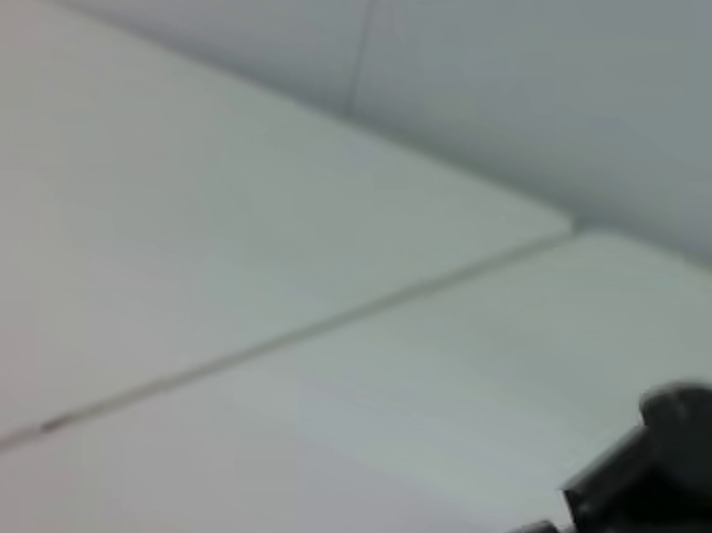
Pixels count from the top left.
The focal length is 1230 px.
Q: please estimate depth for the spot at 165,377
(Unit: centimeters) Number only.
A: 49.5
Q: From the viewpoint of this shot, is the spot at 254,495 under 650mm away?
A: yes
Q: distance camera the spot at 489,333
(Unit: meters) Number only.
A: 0.614
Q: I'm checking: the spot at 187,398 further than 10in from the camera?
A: yes
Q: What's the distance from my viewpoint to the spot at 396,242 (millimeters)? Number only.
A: 703
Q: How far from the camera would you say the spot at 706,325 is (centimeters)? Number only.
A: 69.9
